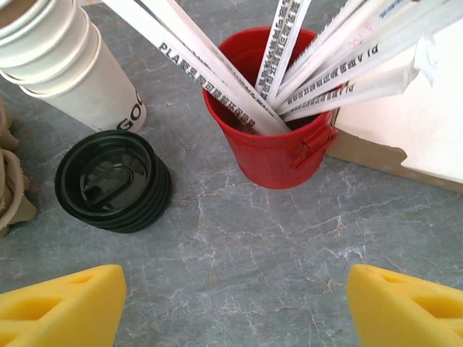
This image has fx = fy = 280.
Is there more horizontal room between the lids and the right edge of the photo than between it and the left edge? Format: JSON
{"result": "yes"}
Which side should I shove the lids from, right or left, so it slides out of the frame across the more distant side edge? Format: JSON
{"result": "left"}
